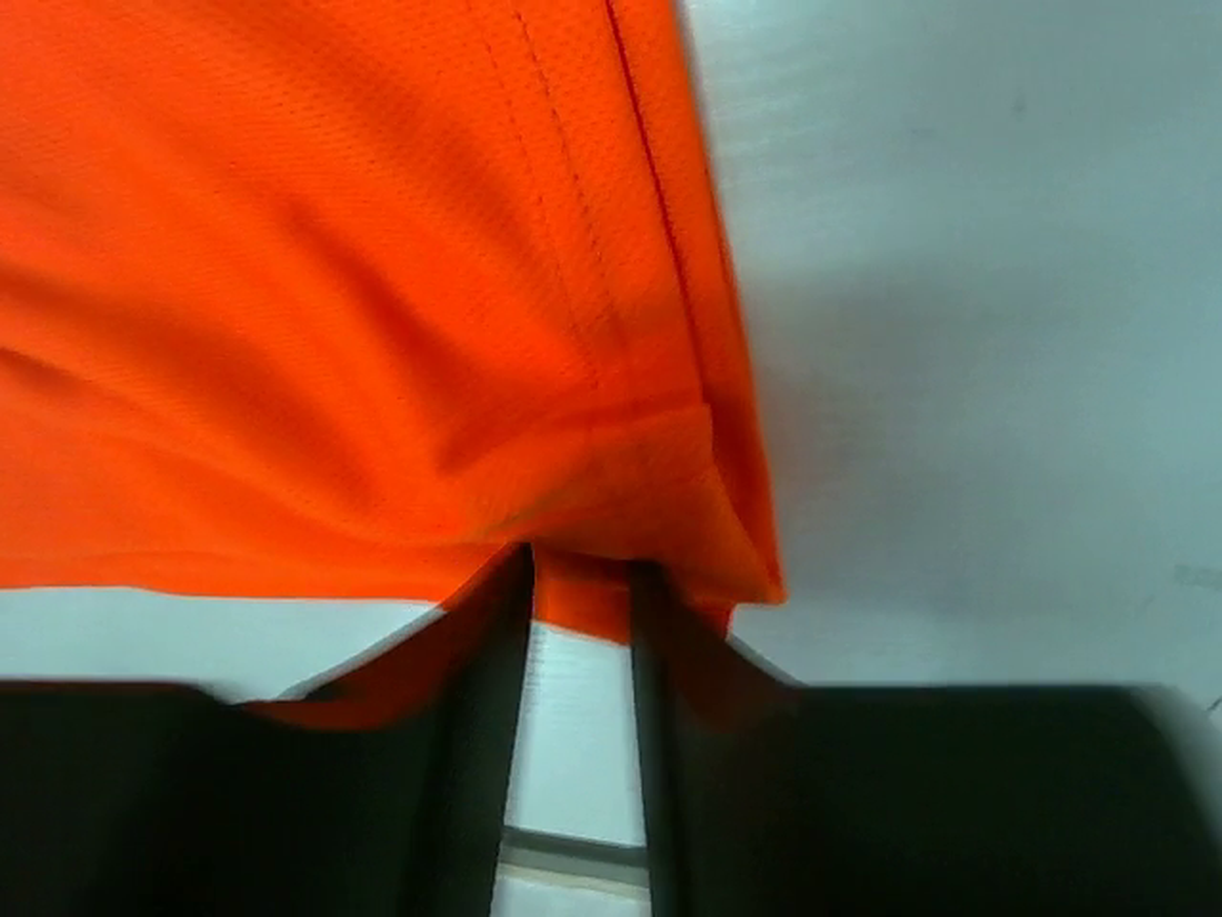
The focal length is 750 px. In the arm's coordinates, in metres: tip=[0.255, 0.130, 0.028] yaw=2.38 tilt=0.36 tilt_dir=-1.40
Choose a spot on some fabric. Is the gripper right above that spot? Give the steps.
Fabric: pixel (371, 310)
Where the gripper would land: (579, 553)
Offset right in the image ≈ -0.039 m
Offset up in the image ≈ 0.045 m
Image right, in the arm's axes = (cos(yaw), sin(yaw)) = (cos(2.38), sin(2.38)) = (-0.724, 0.690)
Image up, in the arm's axes = (-sin(yaw), cos(yaw)) = (-0.690, -0.724)
Move = offset right × image right + offset up × image up = -0.039 × (-0.724, 0.690) + 0.045 × (-0.690, -0.724) = (-0.003, -0.059) m
Target = tip + move = (0.255, 0.130) + (-0.003, -0.059) = (0.252, 0.071) m
Length of the move = √((-0.003)² + (-0.059)²) = 0.059 m
Lined up (within 0.02 m)? 0.059 ≥ 0.02, so no
